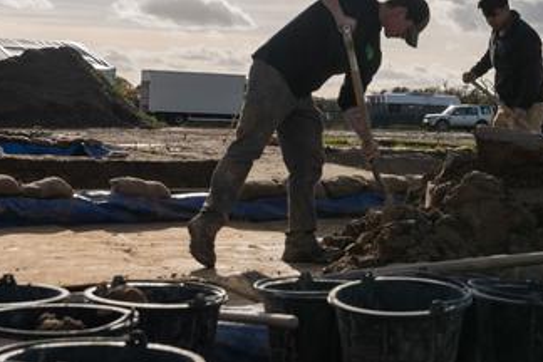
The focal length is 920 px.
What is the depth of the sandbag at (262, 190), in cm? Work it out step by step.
Endpoints: (239, 193), (286, 189)
True size ≈ 40.0 cm
Size in the image = sqrt((286 - 239)^2 + (193 - 189)^2) = 47 px
Depth = focal length * true size / size in the image = 920 * 40.0 / 47 = 783.0 cm
